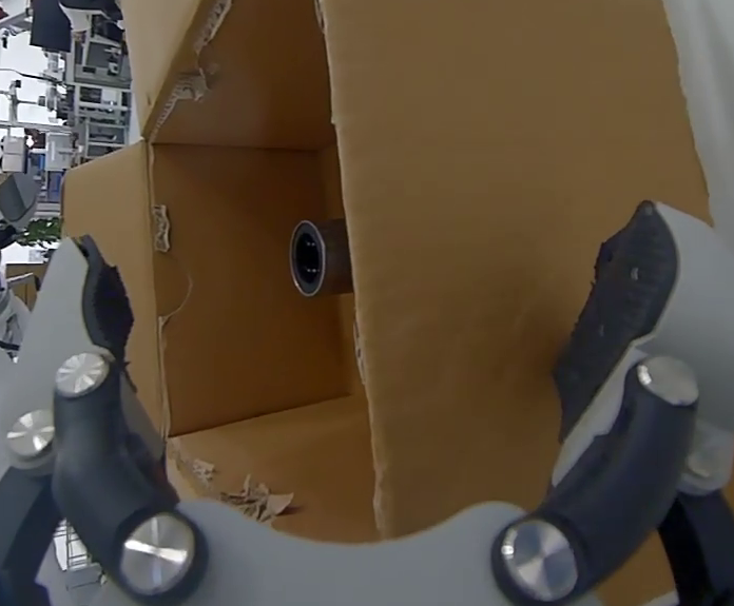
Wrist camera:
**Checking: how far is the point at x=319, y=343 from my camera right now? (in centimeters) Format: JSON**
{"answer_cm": 43.8}

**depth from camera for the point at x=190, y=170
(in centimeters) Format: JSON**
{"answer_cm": 38.5}

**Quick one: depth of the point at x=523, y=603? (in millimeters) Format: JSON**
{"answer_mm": 59}

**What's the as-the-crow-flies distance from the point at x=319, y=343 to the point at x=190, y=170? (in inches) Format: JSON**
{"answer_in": 6.9}

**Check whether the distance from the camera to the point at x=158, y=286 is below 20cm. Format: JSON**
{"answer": false}

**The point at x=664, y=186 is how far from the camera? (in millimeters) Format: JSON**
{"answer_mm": 147}

